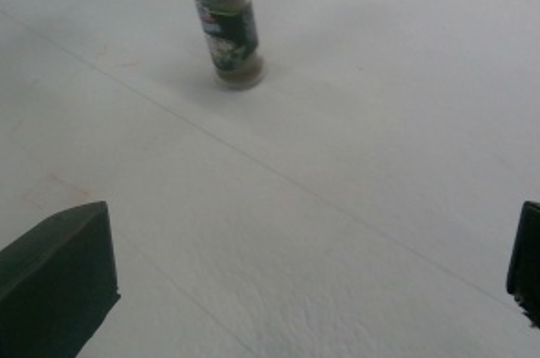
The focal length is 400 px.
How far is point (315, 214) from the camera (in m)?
0.23
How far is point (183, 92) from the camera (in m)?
0.32
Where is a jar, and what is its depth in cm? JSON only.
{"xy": [226, 30], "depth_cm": 26.6}
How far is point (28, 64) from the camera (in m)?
0.37
